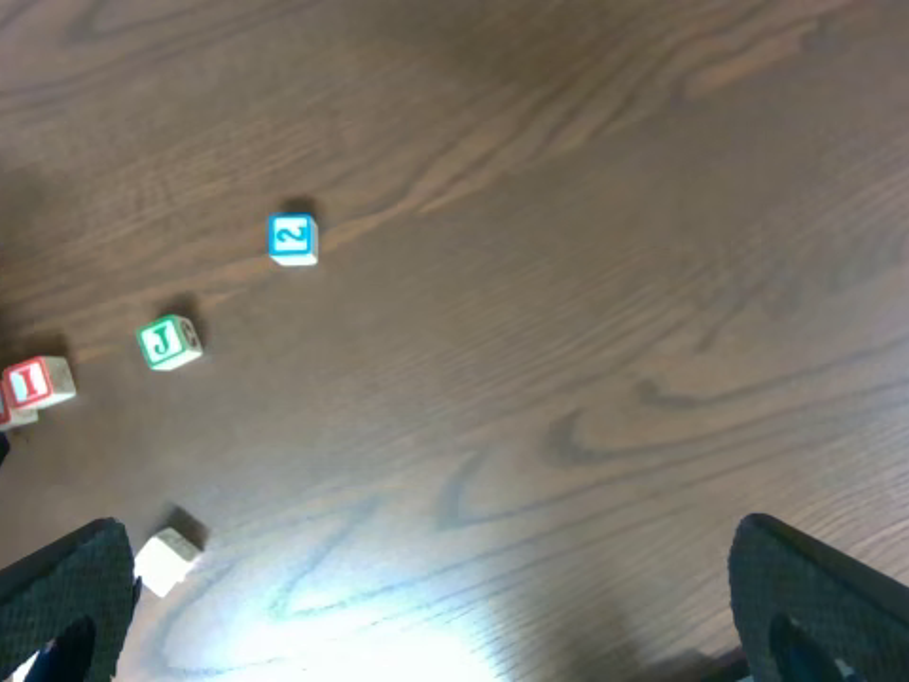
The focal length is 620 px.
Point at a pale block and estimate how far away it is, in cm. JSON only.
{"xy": [38, 381], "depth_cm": 42.7}
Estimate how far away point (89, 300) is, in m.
0.46
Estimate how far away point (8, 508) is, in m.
0.45
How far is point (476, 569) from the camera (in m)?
0.44
